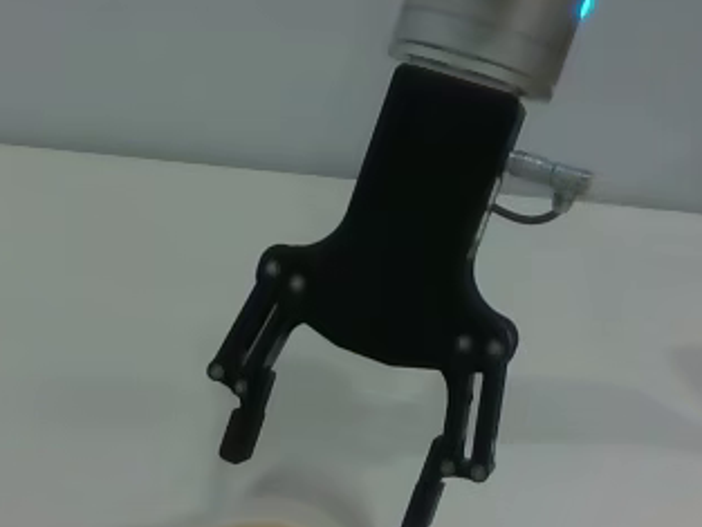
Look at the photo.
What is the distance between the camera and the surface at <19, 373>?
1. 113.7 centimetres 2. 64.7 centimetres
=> 2
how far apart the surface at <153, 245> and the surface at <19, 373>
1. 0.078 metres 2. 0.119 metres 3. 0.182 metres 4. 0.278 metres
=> 3
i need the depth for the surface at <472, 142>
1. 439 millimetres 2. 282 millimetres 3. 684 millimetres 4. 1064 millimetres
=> 1
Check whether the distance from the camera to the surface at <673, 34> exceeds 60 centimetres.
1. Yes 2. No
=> 1
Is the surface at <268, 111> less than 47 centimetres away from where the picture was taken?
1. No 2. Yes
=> 1
